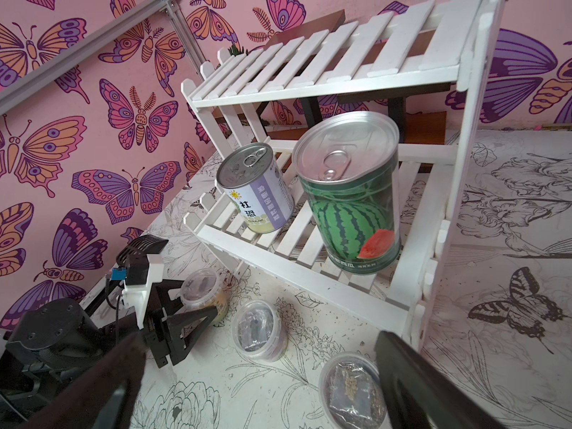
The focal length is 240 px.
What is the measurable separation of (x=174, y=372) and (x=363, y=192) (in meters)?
0.411

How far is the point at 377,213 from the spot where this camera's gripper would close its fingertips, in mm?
127

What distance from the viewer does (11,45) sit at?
43.4 cm

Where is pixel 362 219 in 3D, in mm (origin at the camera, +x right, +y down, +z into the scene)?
(55, 3, 184)

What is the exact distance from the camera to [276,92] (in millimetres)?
223

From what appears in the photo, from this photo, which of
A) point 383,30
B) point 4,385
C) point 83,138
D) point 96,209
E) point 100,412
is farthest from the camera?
point 96,209

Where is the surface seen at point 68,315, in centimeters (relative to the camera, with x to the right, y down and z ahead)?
(-25.1, 10.8, 25.4)

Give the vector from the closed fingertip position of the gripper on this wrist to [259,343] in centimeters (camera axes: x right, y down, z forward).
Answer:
(-2.7, 10.6, 21.6)

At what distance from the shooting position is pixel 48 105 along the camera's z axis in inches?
19.56

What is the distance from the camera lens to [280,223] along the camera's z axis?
311 millimetres

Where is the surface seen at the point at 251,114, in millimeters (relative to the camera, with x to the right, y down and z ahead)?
(-59, -154, 394)

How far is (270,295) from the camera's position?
41.3cm

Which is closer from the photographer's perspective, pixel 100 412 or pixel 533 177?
pixel 100 412

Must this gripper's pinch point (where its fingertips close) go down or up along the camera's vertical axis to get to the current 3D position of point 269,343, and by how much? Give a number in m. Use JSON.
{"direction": "down", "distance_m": 0.100}

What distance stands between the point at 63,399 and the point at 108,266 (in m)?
0.783

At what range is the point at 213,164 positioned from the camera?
2.460 ft

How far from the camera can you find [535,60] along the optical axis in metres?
0.410

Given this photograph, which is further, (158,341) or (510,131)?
(510,131)

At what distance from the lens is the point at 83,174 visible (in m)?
0.575

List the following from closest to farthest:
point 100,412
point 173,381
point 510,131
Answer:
point 100,412, point 173,381, point 510,131

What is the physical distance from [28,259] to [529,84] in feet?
3.495

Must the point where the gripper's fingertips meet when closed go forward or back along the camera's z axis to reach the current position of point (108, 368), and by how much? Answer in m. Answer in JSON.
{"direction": "back", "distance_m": 0.025}

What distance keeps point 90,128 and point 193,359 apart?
58.3cm

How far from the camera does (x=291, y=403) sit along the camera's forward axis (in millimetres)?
313

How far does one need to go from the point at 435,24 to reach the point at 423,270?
182 mm

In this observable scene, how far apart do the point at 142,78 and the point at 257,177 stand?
62.6cm

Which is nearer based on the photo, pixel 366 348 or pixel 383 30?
pixel 383 30
